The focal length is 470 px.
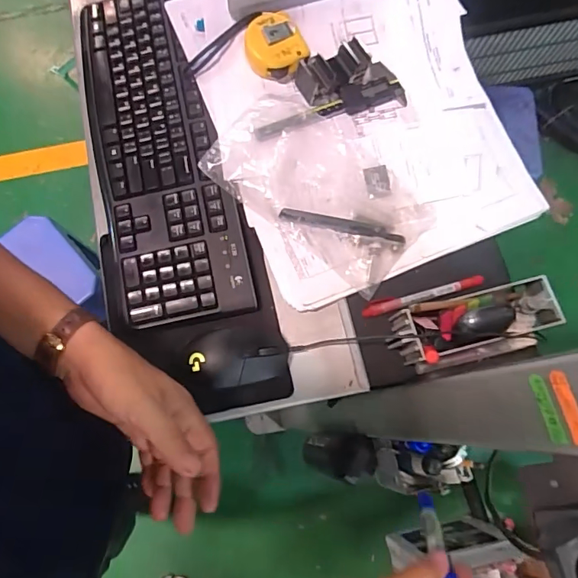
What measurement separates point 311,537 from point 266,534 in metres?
0.14

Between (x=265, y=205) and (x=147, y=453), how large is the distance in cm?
27.8

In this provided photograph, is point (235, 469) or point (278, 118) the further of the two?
point (235, 469)

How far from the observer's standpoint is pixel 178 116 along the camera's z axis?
1.747 feet

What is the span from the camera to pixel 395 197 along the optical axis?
0.53m

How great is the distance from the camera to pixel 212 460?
15.13 inches

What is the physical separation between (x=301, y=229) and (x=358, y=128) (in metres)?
0.14

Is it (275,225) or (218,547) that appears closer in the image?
(275,225)

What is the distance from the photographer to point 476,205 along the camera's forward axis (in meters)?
0.56

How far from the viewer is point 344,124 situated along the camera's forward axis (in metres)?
0.54

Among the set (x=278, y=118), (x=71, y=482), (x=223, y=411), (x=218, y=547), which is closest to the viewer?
(x=71, y=482)

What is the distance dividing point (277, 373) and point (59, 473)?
21.8 centimetres

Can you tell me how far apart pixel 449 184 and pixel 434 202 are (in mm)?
29

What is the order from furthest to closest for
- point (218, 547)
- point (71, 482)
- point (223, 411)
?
point (218, 547), point (223, 411), point (71, 482)

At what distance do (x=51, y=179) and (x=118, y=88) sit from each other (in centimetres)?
142.7

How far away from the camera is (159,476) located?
0.40 metres

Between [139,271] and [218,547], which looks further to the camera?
[218,547]

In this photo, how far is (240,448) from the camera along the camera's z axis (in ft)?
4.71

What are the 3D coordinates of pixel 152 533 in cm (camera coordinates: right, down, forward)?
(-42.0, 74.2, 139.1)

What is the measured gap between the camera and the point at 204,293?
1.577 ft

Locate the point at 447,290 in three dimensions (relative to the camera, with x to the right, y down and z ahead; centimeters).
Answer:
(16.3, 0.1, 51.8)

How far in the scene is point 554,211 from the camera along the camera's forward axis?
1865 mm

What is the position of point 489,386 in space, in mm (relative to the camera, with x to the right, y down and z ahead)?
(149, 74, 378)
